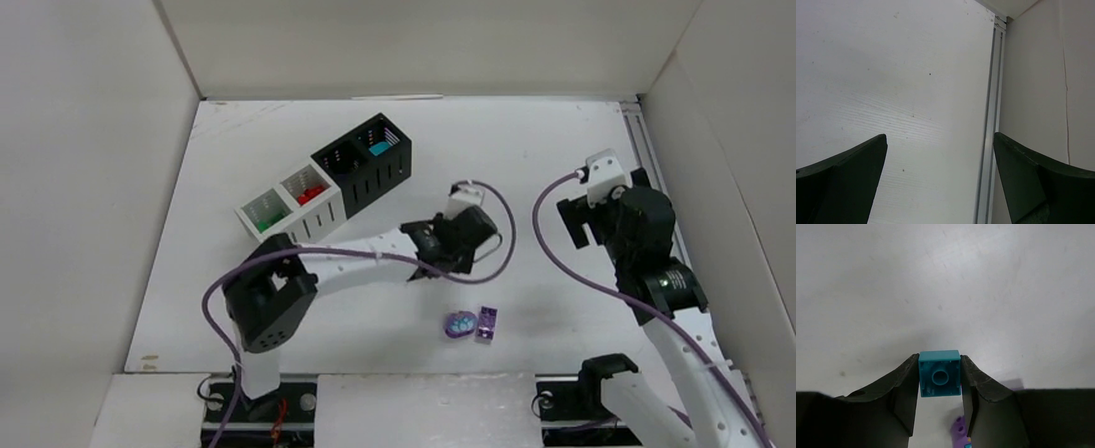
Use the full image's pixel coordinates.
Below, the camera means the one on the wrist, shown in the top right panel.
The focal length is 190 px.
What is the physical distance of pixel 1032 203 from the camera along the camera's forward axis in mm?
81

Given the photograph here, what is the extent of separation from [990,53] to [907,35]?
237 mm

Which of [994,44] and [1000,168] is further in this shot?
[994,44]

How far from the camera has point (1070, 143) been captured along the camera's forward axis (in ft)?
1.158

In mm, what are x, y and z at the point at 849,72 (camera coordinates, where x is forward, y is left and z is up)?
(332, 177, 75)

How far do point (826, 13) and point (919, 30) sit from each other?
0.594ft

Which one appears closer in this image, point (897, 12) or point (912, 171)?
point (912, 171)

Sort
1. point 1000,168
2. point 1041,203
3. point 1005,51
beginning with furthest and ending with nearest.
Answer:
point 1005,51 → point 1000,168 → point 1041,203

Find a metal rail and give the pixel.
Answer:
(990, 140)

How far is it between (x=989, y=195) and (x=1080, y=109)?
10.66 inches

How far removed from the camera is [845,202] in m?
0.089

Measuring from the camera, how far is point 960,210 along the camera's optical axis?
1.250 ft

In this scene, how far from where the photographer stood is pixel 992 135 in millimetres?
466

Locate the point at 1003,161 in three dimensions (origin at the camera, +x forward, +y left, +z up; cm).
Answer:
(12.2, -3.8, -3.2)

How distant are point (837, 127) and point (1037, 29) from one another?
1.796ft

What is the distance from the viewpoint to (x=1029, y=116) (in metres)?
0.450

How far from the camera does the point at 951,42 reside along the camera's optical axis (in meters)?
0.459

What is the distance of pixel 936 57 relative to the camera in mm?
430
